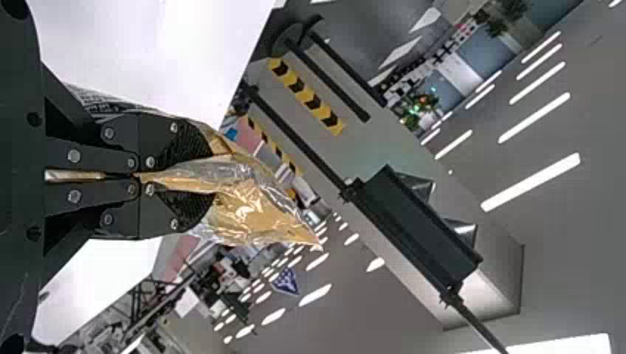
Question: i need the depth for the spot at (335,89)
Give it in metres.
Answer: Roughly 2.30 m.

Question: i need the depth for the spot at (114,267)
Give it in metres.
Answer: Roughly 1.11 m.

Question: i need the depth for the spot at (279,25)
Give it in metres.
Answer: Roughly 2.21 m.

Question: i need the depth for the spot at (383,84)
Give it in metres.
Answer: Roughly 8.96 m.

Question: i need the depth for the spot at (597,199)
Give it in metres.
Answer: Roughly 2.67 m.

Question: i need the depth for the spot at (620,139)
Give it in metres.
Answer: Roughly 3.09 m.

